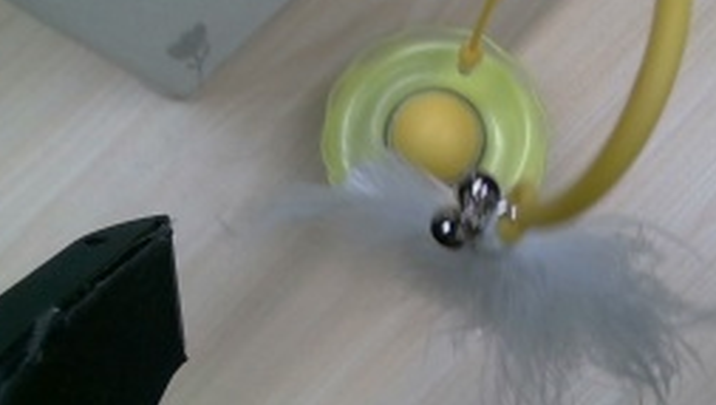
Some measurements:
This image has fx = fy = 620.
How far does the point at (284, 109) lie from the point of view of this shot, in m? approx. 0.289 m
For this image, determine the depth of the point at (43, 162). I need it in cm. approx. 30.0 cm
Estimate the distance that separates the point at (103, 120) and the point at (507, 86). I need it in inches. approx. 7.4 in
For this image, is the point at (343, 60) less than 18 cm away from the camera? no
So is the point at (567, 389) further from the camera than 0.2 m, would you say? yes
